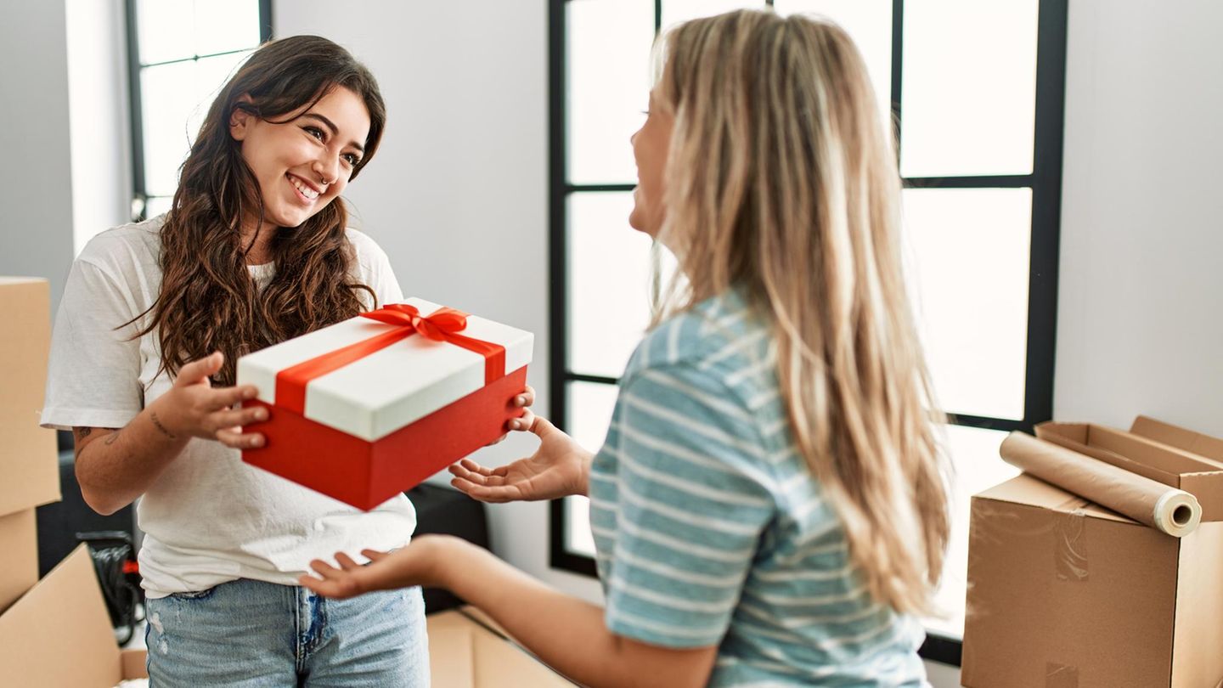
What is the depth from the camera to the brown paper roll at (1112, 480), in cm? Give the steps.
Edge pixels: (1004, 440), (1199, 522)
True span across the line of sight: about 31.9 cm
Apparent span = sqrt((1199 - 1004)^2 + (522 - 440)^2) = 212 px
Focal length: about 930 px
Depth = focal length * true span / apparent span = 930 * 31.9 / 212 = 139.9 cm
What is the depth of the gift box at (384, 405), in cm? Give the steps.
Edge pixels: (242, 457), (531, 351)
True span across the line of sight: about 31.6 cm
Apparent span = sqrt((531 - 242)^2 + (457 - 351)^2) = 308 px
Depth = focal length * true span / apparent span = 930 * 31.6 / 308 = 95.4 cm
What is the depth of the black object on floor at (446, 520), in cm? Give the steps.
Edge pixels: (432, 483), (454, 609)
True span across the line of sight: about 32.7 cm
Apparent span = sqrt((454 - 432)^2 + (609 - 483)^2) = 128 px
Depth = focal length * true span / apparent span = 930 * 32.7 / 128 = 237.6 cm
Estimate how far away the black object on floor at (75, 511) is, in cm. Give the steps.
Edge pixels: (59, 432), (59, 563)
True span across the line of sight: about 35.7 cm
Apparent span = 563 - 432 = 131 px
Depth = focal length * true span / apparent span = 930 * 35.7 / 131 = 253.4 cm
